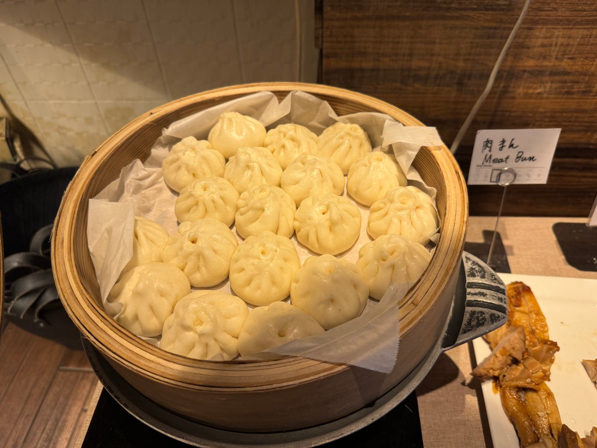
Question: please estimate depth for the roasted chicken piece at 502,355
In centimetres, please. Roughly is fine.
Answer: 54 centimetres

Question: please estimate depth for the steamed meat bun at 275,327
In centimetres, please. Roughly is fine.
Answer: 43 centimetres

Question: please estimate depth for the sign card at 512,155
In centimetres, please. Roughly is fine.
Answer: 57 centimetres

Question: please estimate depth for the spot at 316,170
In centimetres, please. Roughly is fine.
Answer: 54 centimetres

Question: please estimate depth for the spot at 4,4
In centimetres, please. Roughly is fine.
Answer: 72 centimetres

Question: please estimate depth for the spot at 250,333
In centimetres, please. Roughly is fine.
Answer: 43 centimetres

